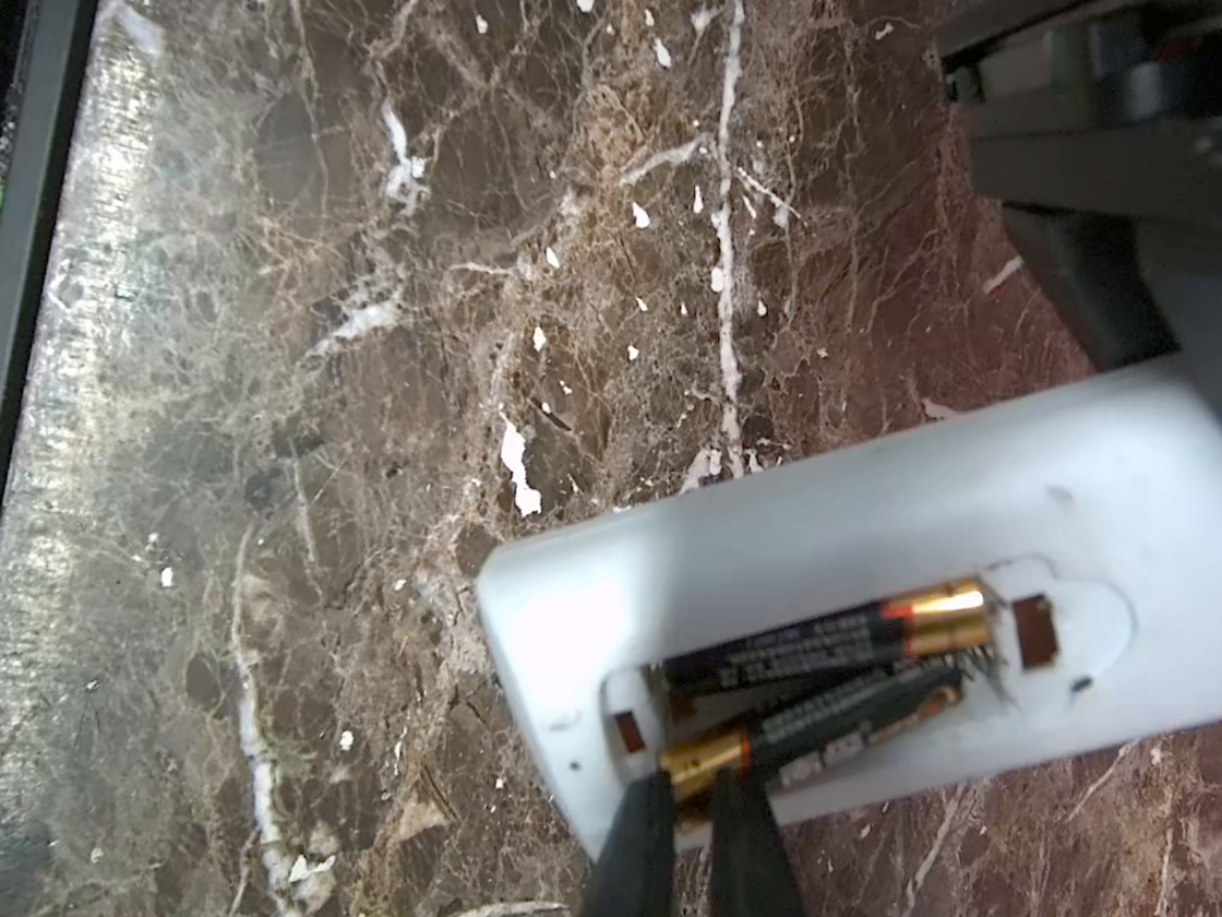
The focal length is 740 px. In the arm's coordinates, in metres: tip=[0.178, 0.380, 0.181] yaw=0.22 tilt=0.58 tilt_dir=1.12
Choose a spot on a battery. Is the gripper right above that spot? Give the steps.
Battery: pixel (924, 623)
Spot straight below the gripper: (491, 547)
Gap right in the image ≈ 0.029 m
Gap up in the image ≈ 0.023 m (as if seen from straight overhead; perspective puts the point's pixel below the landing spot)
Image right, in the arm's axes = (cos(yaw), sin(yaw)) = (cos(0.22), sin(0.22)) = (0.976, 0.218)
Image up, in the arm's axes = (-sin(yaw), cos(yaw)) = (-0.218, 0.976)
Move = gap right · image right + gap up · image up = 0.029 · (0.976, 0.218) + 0.023 · (-0.218, 0.976) = (0.023, 0.029) m
Goal = tip + move = (0.178, 0.380) + (0.023, 0.029) = (0.201, 0.409) m
Length of the move = √(0.023² + 0.029²) = 0.037 m
Lined up (within 0.02 m)? 0.037 ≥ 0.02, so no
